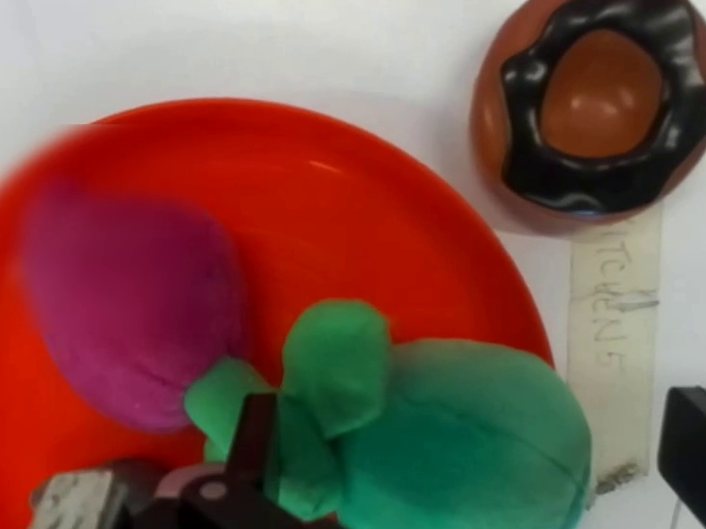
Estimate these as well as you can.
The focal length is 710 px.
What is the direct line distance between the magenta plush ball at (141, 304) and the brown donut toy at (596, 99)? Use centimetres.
~12 centimetres.

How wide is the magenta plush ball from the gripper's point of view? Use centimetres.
~6 centimetres.

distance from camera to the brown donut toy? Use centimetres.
~17 centimetres.

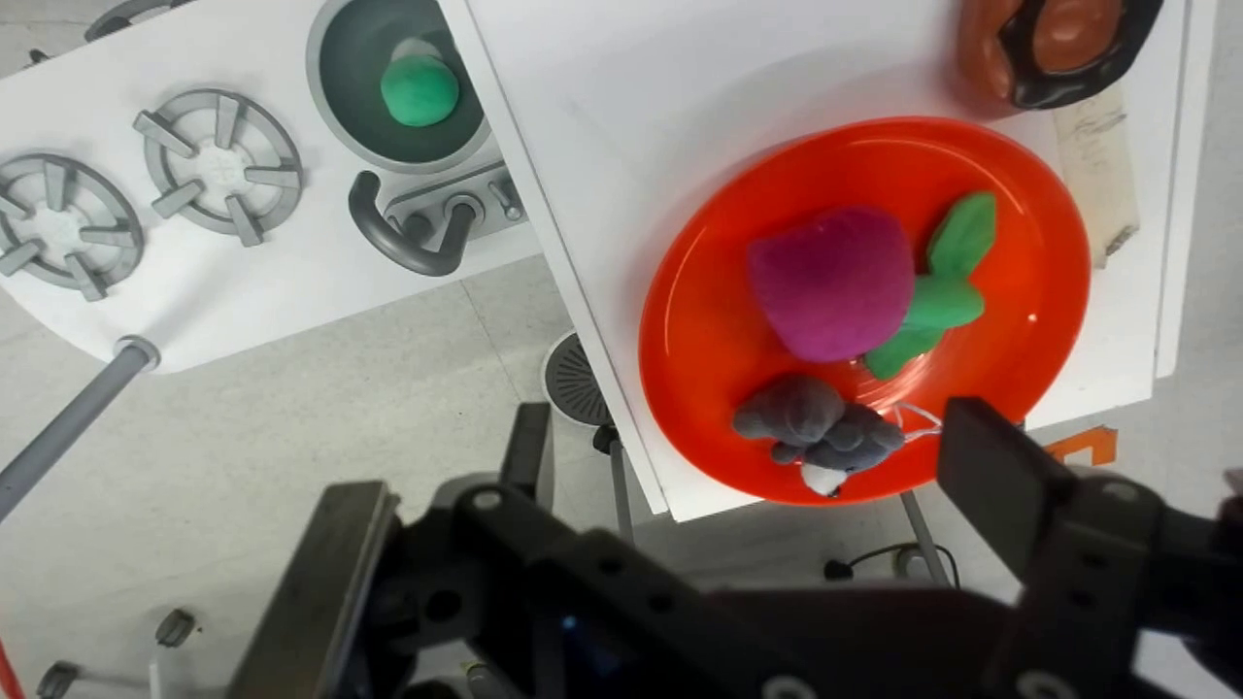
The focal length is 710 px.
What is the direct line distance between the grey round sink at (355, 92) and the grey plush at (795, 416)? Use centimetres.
~51 centimetres.

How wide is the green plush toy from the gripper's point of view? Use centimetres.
~6 centimetres.

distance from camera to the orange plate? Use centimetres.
~30 centimetres.

